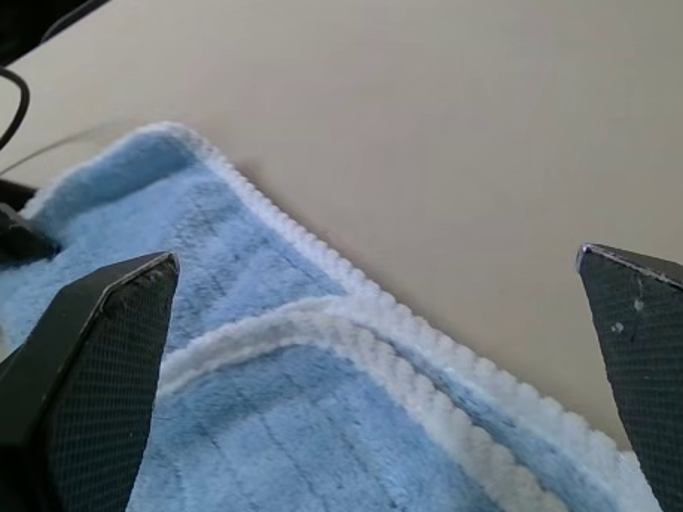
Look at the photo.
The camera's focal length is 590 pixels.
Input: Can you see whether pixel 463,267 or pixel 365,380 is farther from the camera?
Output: pixel 463,267
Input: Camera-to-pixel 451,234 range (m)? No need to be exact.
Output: 0.19
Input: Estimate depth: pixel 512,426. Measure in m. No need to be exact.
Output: 0.13
